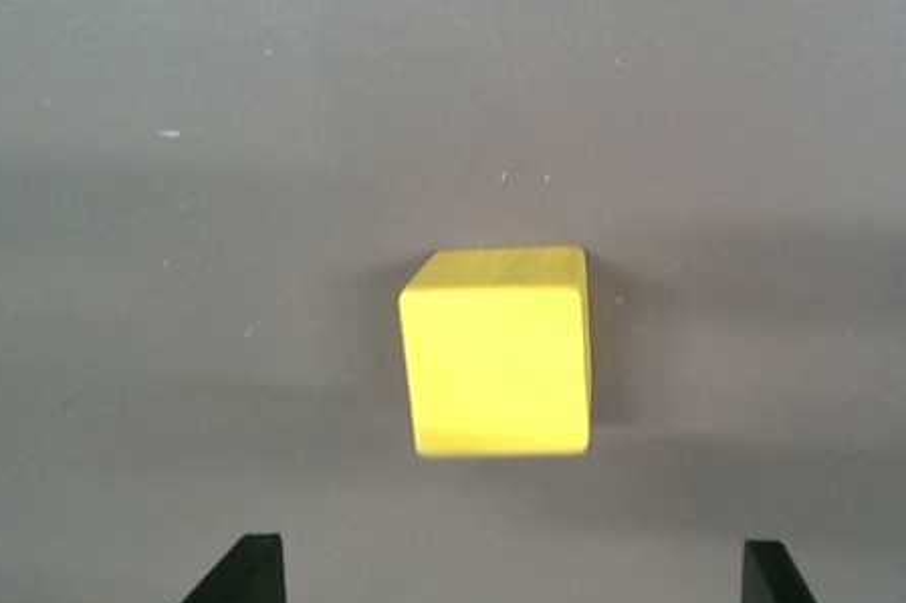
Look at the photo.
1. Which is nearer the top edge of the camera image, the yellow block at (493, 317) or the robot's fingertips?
the yellow block at (493, 317)
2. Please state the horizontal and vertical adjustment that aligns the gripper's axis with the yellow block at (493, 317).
left by 0.4 in, then up by 1.7 in
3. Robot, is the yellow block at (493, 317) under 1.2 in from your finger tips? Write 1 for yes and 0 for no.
0
